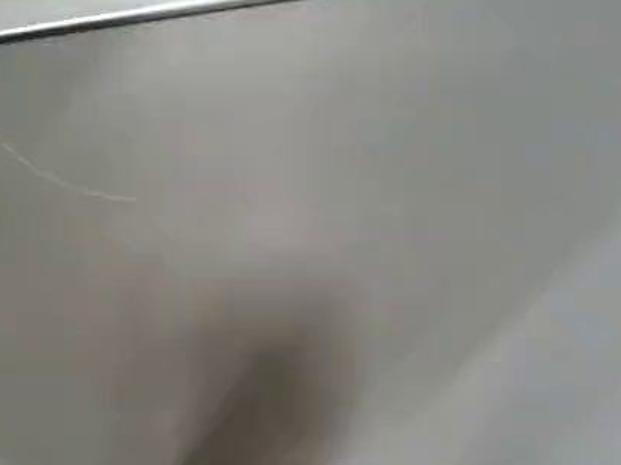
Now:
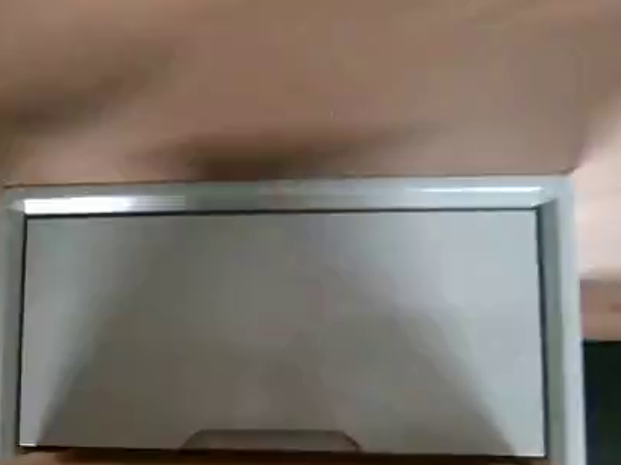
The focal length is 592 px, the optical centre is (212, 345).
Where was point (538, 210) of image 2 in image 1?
out of view
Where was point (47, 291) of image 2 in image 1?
out of view
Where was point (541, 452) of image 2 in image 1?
out of view
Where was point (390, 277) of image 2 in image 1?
[522, 123]
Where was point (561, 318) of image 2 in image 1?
out of view
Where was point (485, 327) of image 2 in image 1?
out of view
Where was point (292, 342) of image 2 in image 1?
[284, 289]
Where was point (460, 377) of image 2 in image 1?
out of view
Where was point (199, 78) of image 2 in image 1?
out of view
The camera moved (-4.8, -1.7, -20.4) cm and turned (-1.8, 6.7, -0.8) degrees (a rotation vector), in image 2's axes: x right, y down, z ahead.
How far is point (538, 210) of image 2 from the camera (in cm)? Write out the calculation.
In image 1: out of view, so can't triangulate
Depth ≈ 34.9 cm
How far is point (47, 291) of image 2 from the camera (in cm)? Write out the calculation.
In image 1: out of view, so can't triangulate
Depth ≈ 37.8 cm
